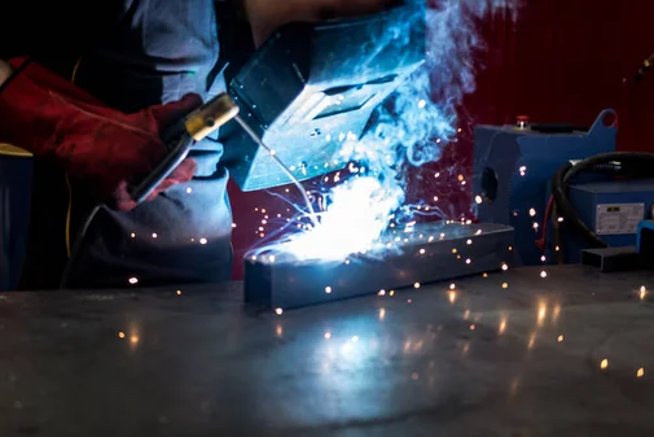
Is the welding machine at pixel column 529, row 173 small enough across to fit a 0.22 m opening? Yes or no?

yes

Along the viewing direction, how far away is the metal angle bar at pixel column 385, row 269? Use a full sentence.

The metal angle bar at pixel column 385, row 269 has a depth from the camera of 1.80 m.

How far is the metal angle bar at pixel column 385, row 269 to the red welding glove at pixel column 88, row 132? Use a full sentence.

The metal angle bar at pixel column 385, row 269 and the red welding glove at pixel column 88, row 132 sit about 0.44 m from each other.

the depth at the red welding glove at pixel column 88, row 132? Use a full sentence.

The z-distance from the camera to the red welding glove at pixel column 88, row 132 is 1.84 m.

